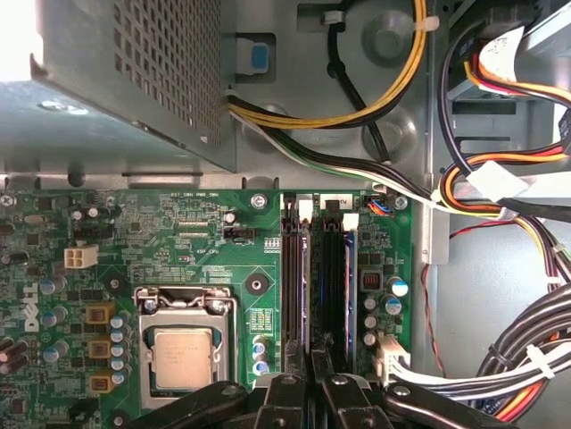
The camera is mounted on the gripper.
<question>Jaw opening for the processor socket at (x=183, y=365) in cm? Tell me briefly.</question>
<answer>Around 3.1 centimeters across.</answer>
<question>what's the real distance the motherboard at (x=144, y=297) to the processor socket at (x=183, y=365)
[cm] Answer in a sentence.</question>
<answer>I'd say 4.1 centimeters.</answer>
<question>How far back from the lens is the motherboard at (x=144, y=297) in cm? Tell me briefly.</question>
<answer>18.3 centimeters or so.</answer>
